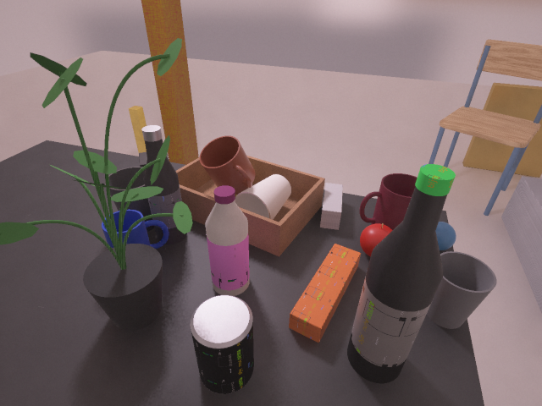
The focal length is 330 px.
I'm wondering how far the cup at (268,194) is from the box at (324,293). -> Just about 0.233 m.
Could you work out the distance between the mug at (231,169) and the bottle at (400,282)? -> Around 0.412 m.
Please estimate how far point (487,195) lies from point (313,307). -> It comes to 2.097 m.
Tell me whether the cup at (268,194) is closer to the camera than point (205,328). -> No
